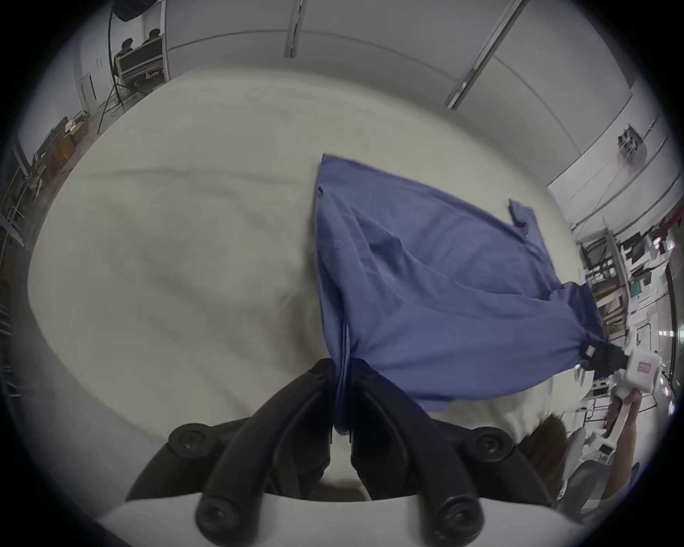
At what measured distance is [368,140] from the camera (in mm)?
299

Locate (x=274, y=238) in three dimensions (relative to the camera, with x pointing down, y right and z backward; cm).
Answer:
(-3.7, -6.9, -19.8)

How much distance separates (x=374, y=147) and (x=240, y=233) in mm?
255

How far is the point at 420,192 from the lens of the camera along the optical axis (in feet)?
0.814

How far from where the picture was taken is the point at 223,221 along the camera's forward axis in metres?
0.185

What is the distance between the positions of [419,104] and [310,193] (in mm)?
609

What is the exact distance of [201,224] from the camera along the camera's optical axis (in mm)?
178

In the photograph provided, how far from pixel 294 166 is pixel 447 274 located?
0.230 meters

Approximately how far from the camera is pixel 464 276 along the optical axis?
0.216m

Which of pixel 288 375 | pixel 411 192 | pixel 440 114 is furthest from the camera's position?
pixel 440 114

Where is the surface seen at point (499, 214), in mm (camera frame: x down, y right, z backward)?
(-128, 333, -332)

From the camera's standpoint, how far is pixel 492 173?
413 mm

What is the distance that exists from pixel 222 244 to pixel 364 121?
35.0 cm

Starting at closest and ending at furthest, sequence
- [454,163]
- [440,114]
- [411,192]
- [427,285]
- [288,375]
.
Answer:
[288,375], [427,285], [411,192], [454,163], [440,114]

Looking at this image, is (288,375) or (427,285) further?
(427,285)

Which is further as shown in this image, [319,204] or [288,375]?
[319,204]

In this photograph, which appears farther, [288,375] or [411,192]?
[411,192]

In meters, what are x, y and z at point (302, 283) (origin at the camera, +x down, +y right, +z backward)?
(0.009, -0.038, -0.193)

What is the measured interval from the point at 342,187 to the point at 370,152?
11.9 centimetres

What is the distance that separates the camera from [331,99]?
340mm

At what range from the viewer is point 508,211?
355 millimetres

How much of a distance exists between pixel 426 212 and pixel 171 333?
32.1 centimetres

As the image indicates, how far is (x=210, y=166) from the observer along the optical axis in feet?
0.667
